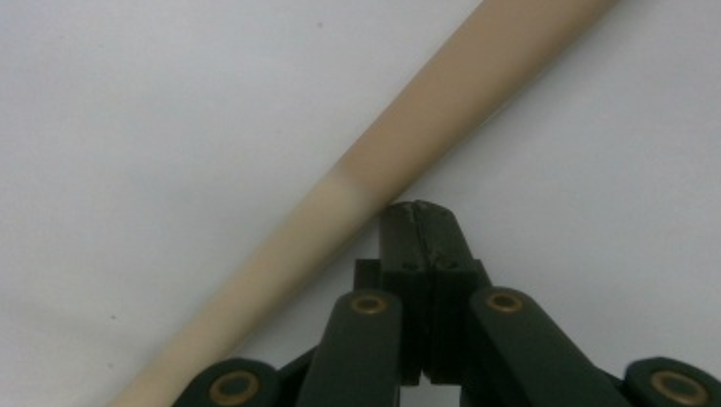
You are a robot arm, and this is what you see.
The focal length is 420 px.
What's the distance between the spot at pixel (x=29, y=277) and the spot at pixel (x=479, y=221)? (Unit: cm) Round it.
13
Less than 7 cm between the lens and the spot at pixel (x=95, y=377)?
no
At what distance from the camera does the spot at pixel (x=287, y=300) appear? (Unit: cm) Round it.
11
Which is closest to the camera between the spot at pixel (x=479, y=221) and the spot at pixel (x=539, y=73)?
spot at pixel (x=539, y=73)
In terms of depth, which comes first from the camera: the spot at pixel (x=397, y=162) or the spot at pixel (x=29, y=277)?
spot at pixel (x=397, y=162)
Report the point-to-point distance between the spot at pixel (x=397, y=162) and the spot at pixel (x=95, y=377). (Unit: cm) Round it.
12
